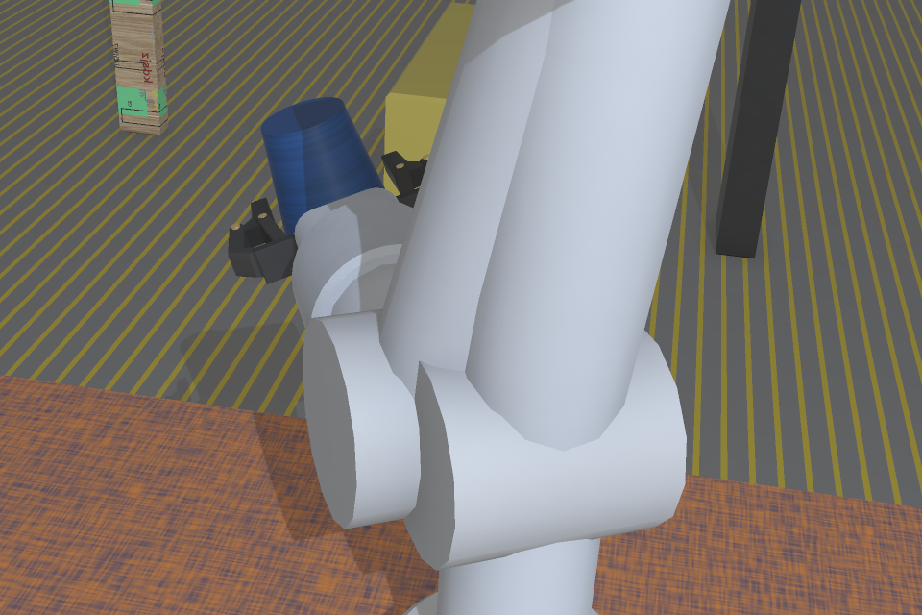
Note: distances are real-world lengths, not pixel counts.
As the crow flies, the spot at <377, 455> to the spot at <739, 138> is 1949 mm.
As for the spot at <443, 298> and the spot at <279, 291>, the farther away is the spot at <279, 291>.
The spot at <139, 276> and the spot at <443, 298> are 1881 mm apart.
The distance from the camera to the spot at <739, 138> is 2289 mm.
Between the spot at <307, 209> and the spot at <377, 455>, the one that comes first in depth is the spot at <377, 455>.
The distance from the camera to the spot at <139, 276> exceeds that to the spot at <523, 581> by 1755 mm.
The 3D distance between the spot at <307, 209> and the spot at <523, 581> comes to 296 mm.
